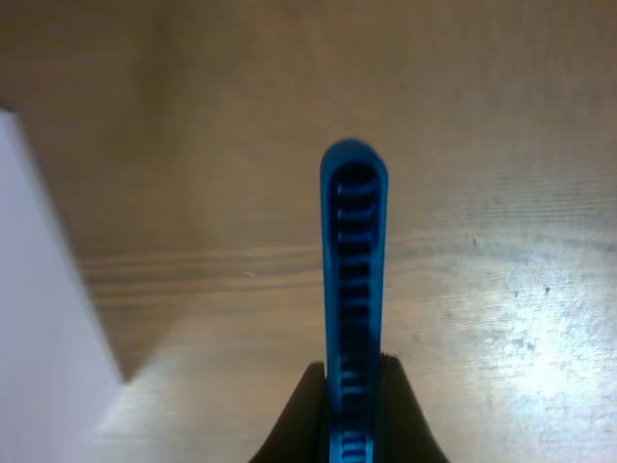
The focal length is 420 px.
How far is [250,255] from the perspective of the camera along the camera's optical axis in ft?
0.80

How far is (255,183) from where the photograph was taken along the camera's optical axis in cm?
22.7

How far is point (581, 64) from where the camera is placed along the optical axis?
18.6 cm

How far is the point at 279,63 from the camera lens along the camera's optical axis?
0.665 ft

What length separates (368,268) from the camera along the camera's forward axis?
0.07 meters

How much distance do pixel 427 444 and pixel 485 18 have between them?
0.625 ft

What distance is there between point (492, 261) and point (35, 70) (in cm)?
26.2

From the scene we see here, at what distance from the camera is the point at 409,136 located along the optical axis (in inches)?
8.20

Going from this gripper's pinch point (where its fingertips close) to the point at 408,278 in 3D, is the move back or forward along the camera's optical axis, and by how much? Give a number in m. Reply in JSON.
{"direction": "forward", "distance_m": 0.143}

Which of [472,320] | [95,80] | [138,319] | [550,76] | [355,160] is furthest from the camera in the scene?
[138,319]

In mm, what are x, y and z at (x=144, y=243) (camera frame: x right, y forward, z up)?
(-95, 249, -7)

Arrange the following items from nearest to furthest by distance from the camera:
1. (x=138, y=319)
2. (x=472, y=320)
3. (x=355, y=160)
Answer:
(x=355, y=160)
(x=472, y=320)
(x=138, y=319)

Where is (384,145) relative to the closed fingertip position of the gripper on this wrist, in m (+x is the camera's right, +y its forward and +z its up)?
(0.033, 0.117, 0.078)

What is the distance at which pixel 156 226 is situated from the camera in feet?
0.80

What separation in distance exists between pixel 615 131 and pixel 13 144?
12.37 inches

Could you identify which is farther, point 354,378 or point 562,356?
point 562,356

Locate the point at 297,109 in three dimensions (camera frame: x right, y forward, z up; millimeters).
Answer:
(-5, 210, 61)

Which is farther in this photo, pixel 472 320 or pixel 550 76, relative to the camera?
pixel 472 320

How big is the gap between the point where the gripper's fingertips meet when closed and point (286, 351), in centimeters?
17.9

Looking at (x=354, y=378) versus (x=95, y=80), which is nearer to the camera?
(x=354, y=378)

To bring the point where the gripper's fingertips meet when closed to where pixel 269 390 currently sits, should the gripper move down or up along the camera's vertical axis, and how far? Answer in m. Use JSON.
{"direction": "down", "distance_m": 0.072}

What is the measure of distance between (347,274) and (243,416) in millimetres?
255

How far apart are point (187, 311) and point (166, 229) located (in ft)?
0.18

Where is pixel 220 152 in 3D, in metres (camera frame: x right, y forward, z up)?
(-0.046, 0.223, 0.042)

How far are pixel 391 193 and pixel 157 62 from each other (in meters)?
0.14

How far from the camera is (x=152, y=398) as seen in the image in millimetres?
295

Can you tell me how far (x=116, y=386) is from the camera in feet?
0.95
